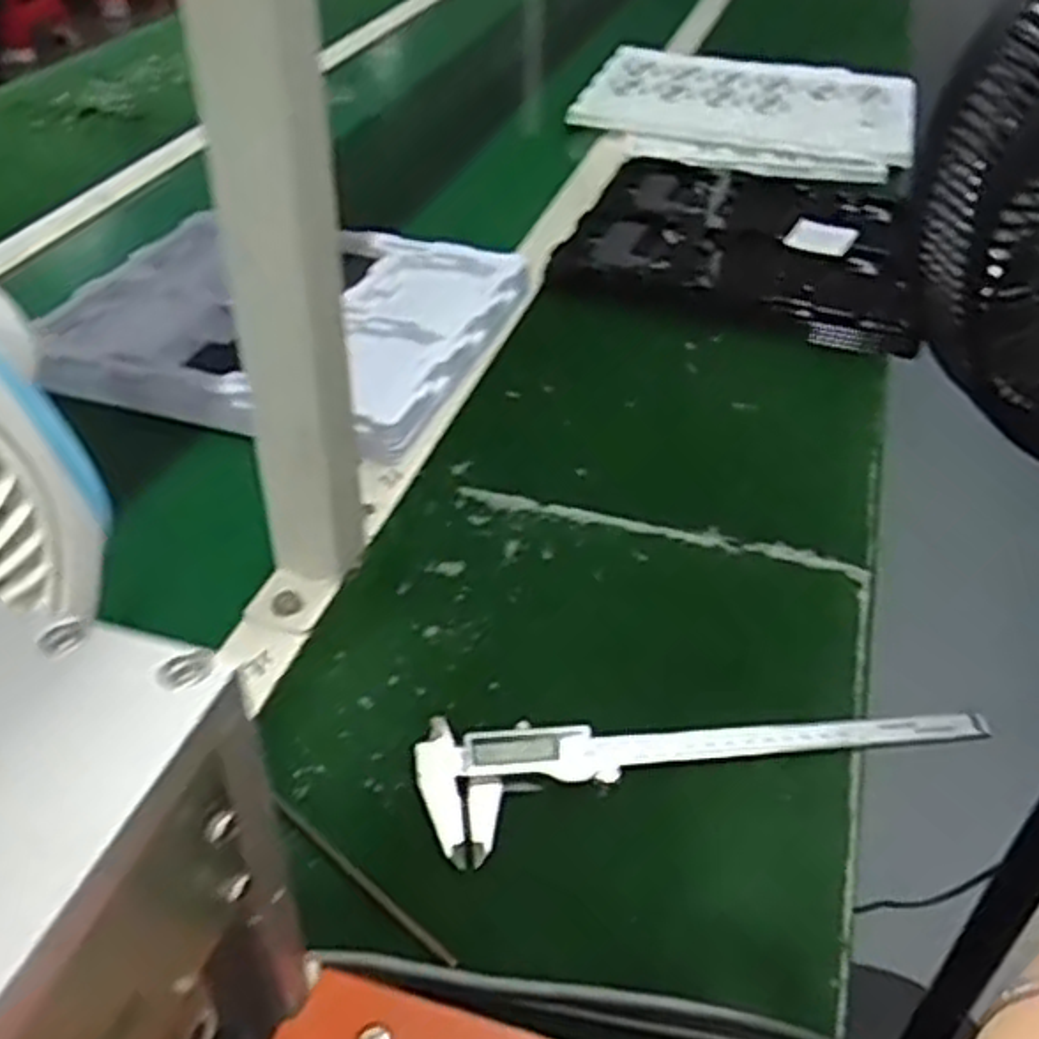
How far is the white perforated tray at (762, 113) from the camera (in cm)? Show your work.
Endpoints: (568, 106), (913, 142)
True span ≈ 41.7 cm
Apparent span = √((913 - 568)² + (142 - 106)²) = 347 px
Focal length ≈ 1030 px
Depth = focal length × true span / apparent span = 1030 × 41.7 / 347 = 123.8 cm
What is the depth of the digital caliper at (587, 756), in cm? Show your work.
Endpoints: (419, 741), (990, 734)
True span ≈ 28.0 cm
Apparent span = √((990 - 419)² + (741 - 734)²) = 571 px
Depth = focal length × true span / apparent span = 1030 × 28.0 / 571 = 50.5 cm
